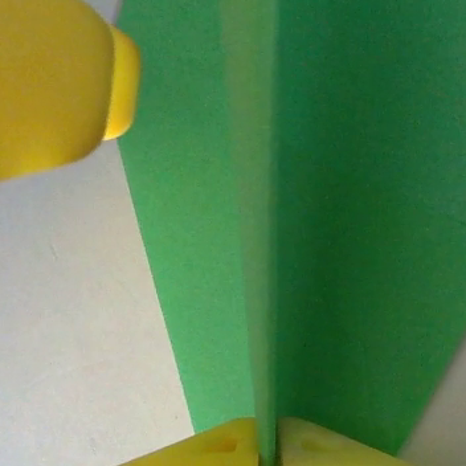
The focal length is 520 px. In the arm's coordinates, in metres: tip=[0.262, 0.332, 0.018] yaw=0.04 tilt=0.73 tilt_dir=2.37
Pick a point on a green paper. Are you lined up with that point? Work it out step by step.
Green paper: at (370, 138)
Going straight down, the gripper lands at: (286, 434)
Error right in the picture ≈ 0.018 m
Error up in the picture ≈ 0.053 m
Picture right, in the arm's axes = (cos(yaw), sin(yaw)) = (cos(0.04), sin(0.04)) = (0.999, 0.040)
Picture up, in the arm's axes = (-sin(yaw), cos(yaw)) = (-0.040, 0.999)
Move = error right · picture right + error up · picture up = 0.018 · (0.999, 0.040) + 0.053 · (-0.040, 0.999) = (0.016, 0.054) m
Goal = tip + move = (0.262, 0.332) + (0.016, 0.054) = (0.278, 0.386) m
Length of the move = √(0.016² + 0.054²) = 0.056 m
Lined up (within 0.02 m)? 0.056 ≥ 0.02, so no
